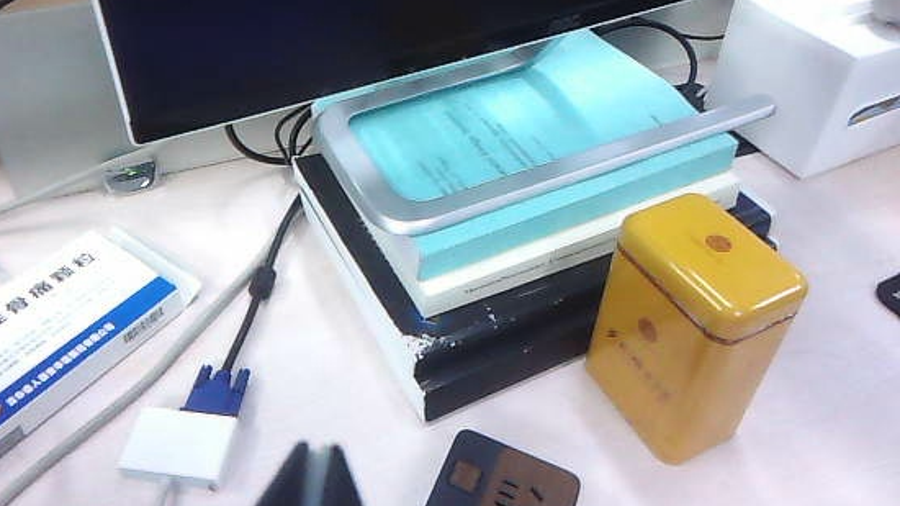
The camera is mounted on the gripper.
Would a leftward sideways sweep of the gripper, in the camera's view, be the direction that could clip the black power strip?
a: yes
b: no
Answer: b
Which way should I slide the crop box to centre the yellow tin at (691,320), left or right?
a: left
b: right
Answer: b
